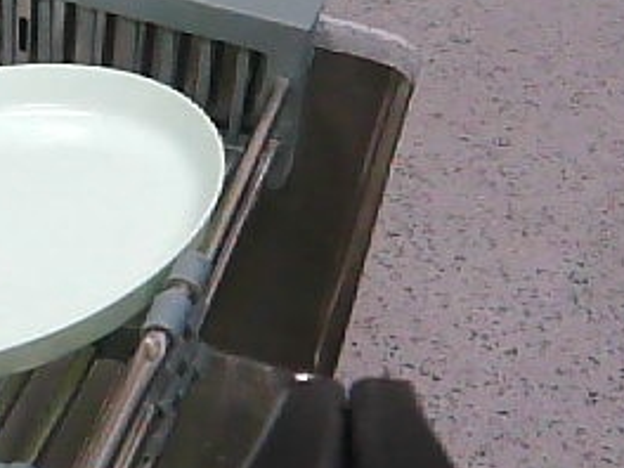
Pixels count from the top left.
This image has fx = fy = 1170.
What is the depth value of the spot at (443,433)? 329 mm
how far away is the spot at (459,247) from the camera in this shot 393 mm
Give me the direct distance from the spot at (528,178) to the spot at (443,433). 133 mm
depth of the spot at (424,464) 97 mm
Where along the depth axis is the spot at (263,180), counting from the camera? 480 mm
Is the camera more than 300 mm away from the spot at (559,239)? Yes
